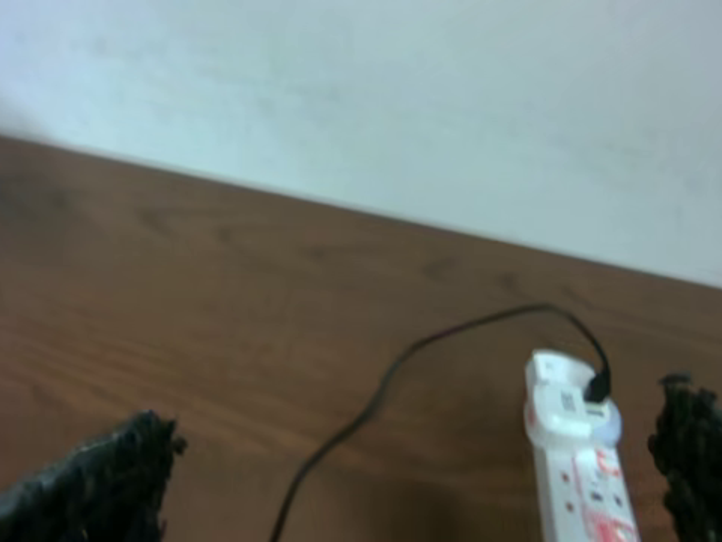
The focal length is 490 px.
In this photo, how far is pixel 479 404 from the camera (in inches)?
16.90

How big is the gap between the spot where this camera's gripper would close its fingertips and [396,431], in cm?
32.3

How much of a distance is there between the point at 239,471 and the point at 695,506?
338 millimetres

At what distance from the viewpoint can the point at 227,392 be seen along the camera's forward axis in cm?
41.6

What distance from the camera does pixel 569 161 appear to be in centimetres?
54.6

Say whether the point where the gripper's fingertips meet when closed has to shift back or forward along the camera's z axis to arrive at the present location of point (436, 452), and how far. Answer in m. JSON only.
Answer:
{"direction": "forward", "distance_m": 0.295}

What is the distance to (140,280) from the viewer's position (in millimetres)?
504

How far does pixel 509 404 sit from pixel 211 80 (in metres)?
0.477

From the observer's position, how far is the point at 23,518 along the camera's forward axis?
2.53 inches

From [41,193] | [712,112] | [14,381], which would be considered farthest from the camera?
[41,193]

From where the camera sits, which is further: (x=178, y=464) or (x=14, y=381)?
(x=14, y=381)

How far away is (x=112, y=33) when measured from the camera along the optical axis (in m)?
0.561

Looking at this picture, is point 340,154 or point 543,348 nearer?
point 543,348

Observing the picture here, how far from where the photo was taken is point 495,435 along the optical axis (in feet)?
1.335

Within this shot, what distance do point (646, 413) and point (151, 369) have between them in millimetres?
447

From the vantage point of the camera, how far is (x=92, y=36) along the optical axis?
568 millimetres

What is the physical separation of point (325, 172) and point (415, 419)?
335 millimetres

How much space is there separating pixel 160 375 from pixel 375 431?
0.610 ft

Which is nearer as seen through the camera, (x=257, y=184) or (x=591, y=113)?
(x=591, y=113)

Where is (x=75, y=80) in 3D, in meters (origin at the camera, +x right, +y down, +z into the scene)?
(-0.340, -0.228, 0.606)

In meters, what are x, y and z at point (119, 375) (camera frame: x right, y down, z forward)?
(-0.198, 0.087, 0.418)

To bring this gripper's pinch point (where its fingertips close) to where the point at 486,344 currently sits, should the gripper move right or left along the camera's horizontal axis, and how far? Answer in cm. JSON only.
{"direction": "right", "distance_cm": 12.0}

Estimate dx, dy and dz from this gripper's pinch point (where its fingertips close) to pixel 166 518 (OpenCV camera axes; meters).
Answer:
(-0.137, 0.132, 0.241)

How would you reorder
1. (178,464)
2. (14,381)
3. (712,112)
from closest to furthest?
(178,464) < (14,381) < (712,112)

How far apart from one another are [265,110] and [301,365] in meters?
0.311

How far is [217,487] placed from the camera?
35.5 centimetres

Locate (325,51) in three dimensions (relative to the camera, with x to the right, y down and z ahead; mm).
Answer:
(-37, -235, 526)
